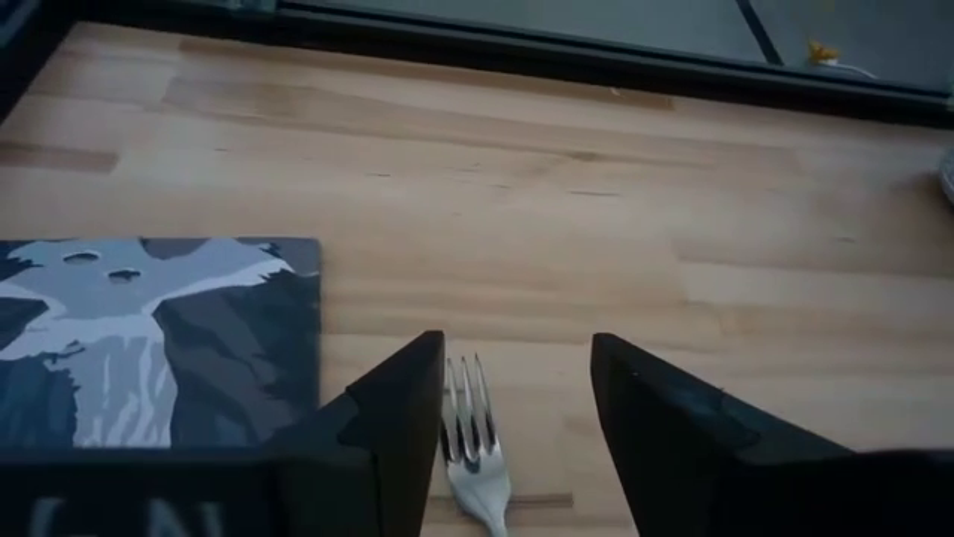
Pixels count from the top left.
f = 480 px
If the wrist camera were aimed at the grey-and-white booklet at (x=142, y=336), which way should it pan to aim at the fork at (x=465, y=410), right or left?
Right.

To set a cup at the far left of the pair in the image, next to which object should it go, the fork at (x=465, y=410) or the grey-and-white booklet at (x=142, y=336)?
The grey-and-white booklet.

